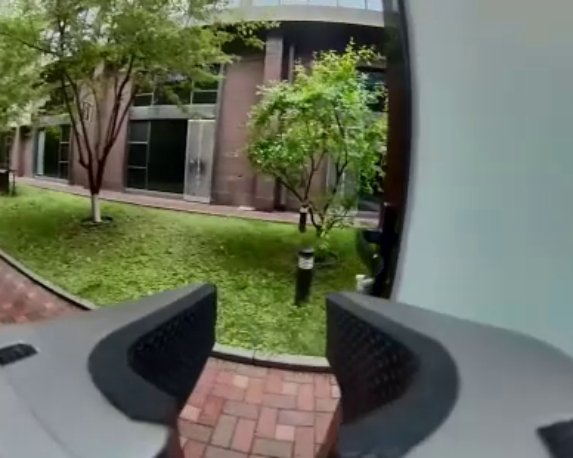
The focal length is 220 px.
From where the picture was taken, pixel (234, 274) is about 249 cm away.
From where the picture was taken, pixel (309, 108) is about 207 cm away.
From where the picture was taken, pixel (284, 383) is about 126 cm away.
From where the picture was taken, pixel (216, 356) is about 139 cm away.
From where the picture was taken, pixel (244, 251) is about 314 cm away.
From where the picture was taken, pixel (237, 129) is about 592 cm away.
